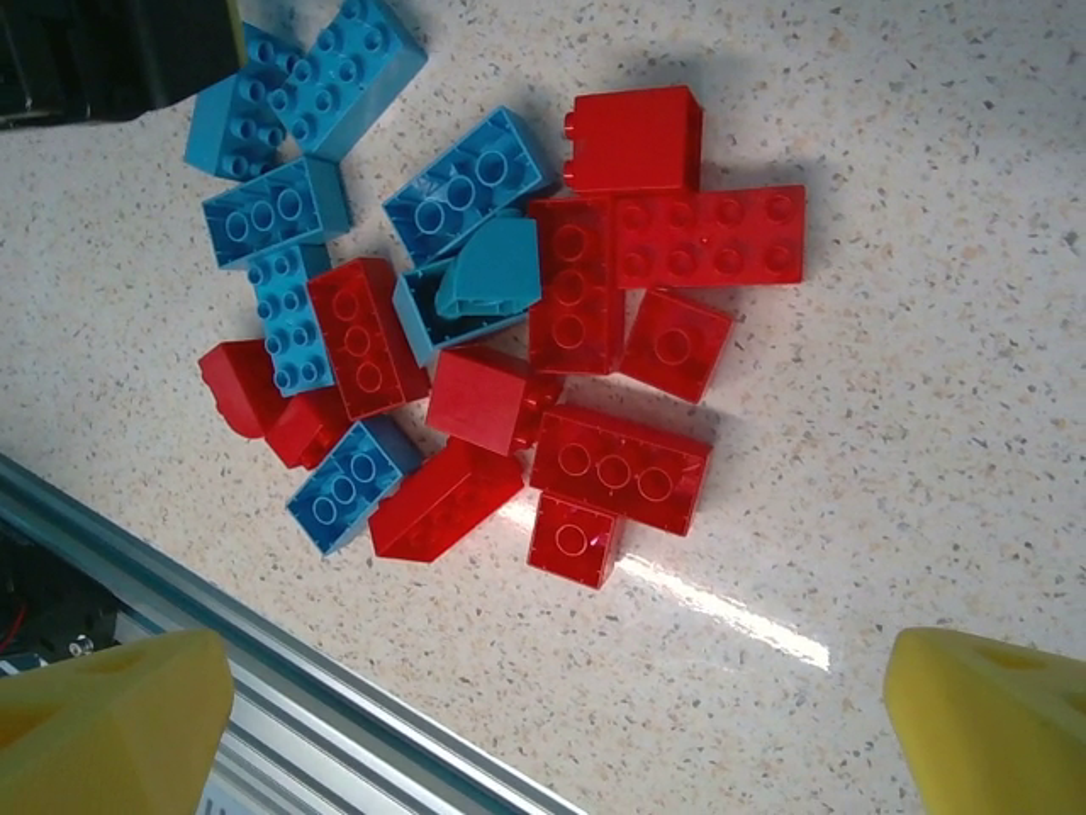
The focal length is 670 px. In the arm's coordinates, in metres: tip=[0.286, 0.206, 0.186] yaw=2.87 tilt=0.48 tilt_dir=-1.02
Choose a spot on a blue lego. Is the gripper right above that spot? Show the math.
Blue lego: at (363, 60)
Going straight down, the gripper lands at: (714, 449)
Gap right in the image: about -0.139 m
Gap up in the image: about 0.153 m
Image right, in the arm's axes = (cos(yaw), sin(yaw)) = (cos(2.87), sin(2.87)) = (-0.963, 0.268)
Image up, in the arm's axes = (-sin(yaw), cos(yaw)) = (-0.268, -0.963)
Move = gap right * image right + gap up * image up = -0.139 * (-0.963, 0.268) + 0.153 * (-0.268, -0.963) = (0.093, -0.185) m
Target = tip + move = (0.286, 0.206) + (0.093, -0.185) = (0.379, 0.021) m
Distance to move = sqrt(0.093^2 + (-0.185)^2) = 0.207 m
Lined up (within 0.02 m)? 0.207 >= 0.02, so no
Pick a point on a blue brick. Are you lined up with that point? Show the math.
Blue brick: at (370, 459)
Going straight down, the gripper lands at: (714, 449)
Gap right in the image: about -0.146 m
Gap up in the image: about -0.010 m
Image right, in the arm's axes = (cos(yaw), sin(yaw)) = (cos(2.87), sin(2.87)) = (-0.963, 0.268)
Image up, in the arm's axes = (-sin(yaw), cos(yaw)) = (-0.268, -0.963)
Move = gap right * image right + gap up * image up = -0.146 * (-0.963, 0.268) + (-0.010) * (-0.268, -0.963) = (0.143, -0.029) m
Target = tip + move = (0.286, 0.206) + (0.143, -0.029) = (0.429, 0.177) m
Distance to move = sqrt(0.143^2 + (-0.029)^2) = 0.146 m
Lined up (within 0.02 m)? 0.146 >= 0.02, so no
